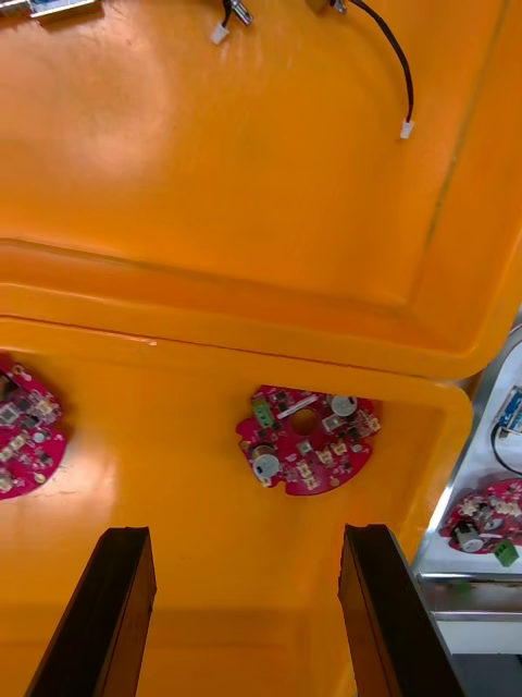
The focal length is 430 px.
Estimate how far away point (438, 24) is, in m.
0.22
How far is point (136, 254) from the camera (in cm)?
24.0
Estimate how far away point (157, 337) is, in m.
0.19
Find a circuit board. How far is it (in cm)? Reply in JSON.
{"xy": [308, 440], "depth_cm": 28.6}
